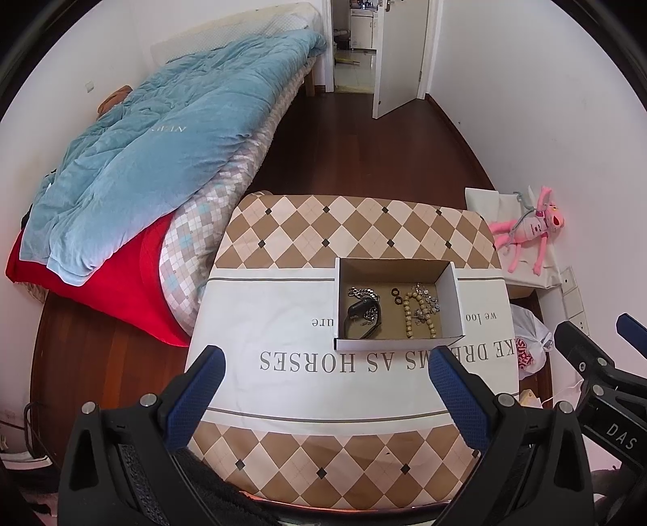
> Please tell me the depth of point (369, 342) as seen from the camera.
around 30.6 cm
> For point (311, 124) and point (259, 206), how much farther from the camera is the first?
around 99.9 cm
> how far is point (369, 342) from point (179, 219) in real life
around 44.1 cm
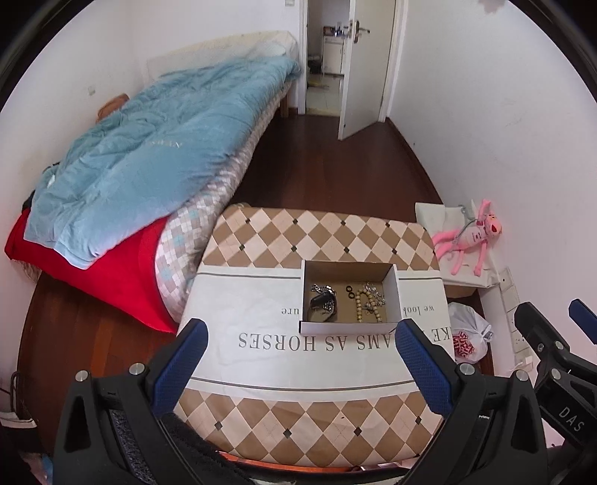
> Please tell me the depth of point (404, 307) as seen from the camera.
around 43.8 cm
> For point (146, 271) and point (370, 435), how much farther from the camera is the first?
around 15.9 cm
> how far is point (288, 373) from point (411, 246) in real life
around 41.7 cm
